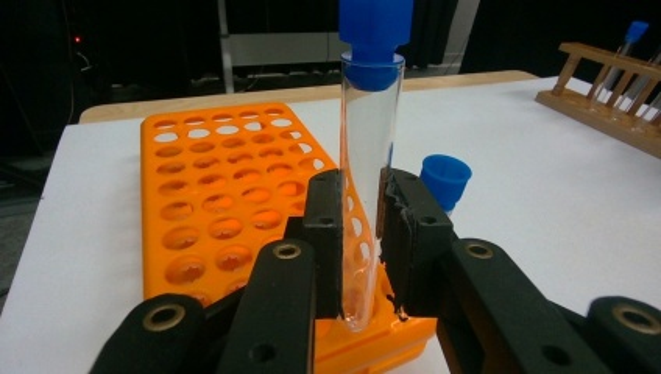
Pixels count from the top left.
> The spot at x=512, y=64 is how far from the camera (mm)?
1311 mm
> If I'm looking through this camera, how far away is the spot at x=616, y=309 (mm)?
57 mm
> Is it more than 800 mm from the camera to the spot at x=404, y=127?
no
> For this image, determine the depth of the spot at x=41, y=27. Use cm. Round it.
104 cm
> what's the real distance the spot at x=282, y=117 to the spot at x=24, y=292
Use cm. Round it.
21 cm
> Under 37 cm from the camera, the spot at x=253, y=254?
yes
